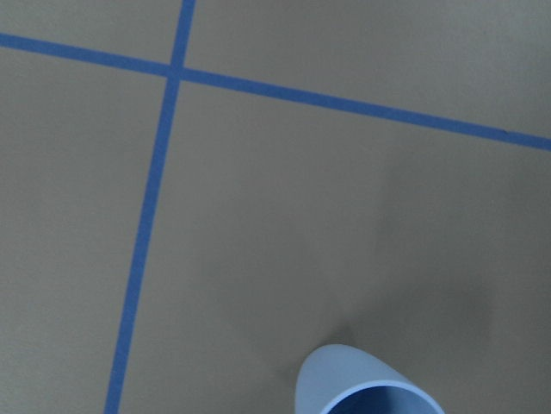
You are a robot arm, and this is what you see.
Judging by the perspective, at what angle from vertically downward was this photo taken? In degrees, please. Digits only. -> 5
